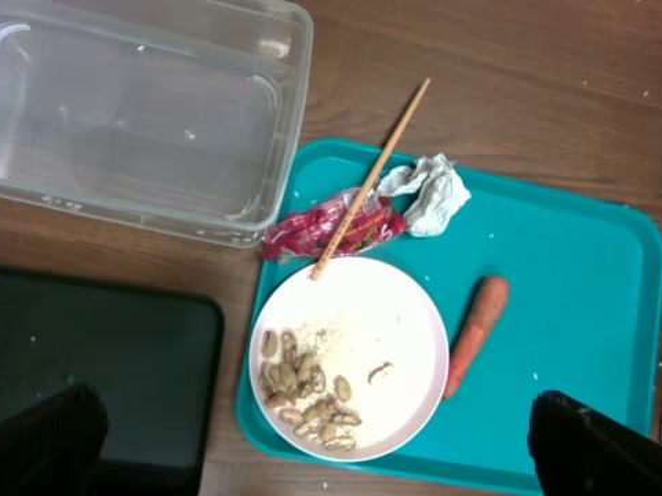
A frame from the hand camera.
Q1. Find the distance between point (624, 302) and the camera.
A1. That's 48.1 cm.

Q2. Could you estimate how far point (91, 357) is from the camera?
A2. Approximately 39.8 cm.

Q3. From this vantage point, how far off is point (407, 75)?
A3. Somewhere near 47.2 cm.

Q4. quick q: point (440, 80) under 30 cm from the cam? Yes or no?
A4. No

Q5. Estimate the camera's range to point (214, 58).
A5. It's 43.5 cm away.

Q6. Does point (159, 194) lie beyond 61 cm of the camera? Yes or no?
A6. No

